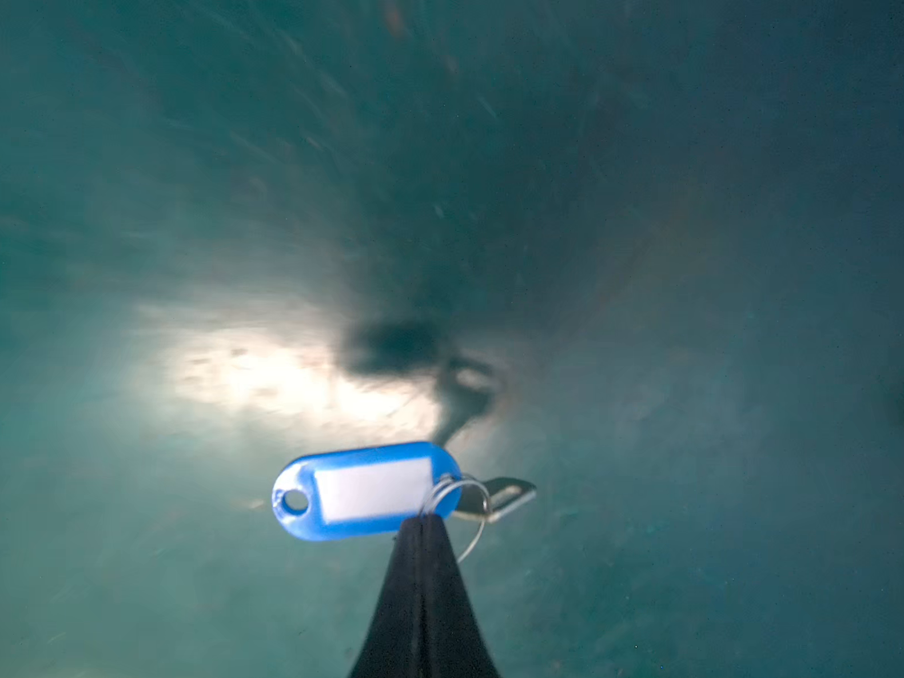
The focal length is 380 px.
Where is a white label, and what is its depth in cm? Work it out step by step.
Pixel: (385, 489)
Edge pixels: (319, 496), (432, 484)
Size in the image = √((432 - 319)² + (496 - 484)²) = 114 px
True size ≈ 3.0 cm
Distance from the camera = focal length · true size / size in the image = 380 · 3.0 / 114 = 10.0 cm
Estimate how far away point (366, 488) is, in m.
0.10
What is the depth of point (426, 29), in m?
0.11
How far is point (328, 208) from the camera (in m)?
0.12
